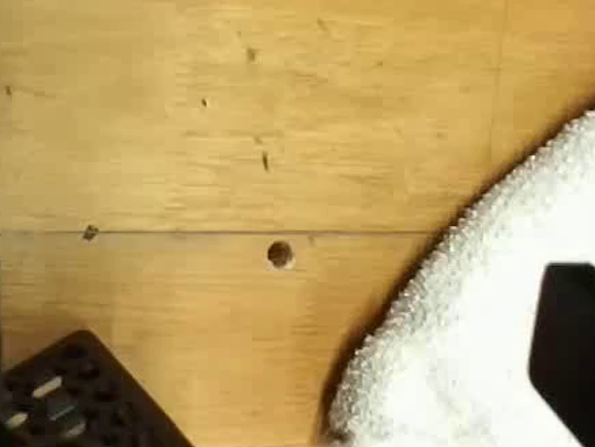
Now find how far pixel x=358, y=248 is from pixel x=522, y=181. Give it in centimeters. 6.3 cm
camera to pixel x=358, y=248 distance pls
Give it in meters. 0.369 m
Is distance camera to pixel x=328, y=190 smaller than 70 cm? Yes
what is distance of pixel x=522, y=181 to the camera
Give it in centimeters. 38.1 cm
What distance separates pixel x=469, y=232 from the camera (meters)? 0.376 m
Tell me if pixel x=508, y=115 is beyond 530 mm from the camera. No
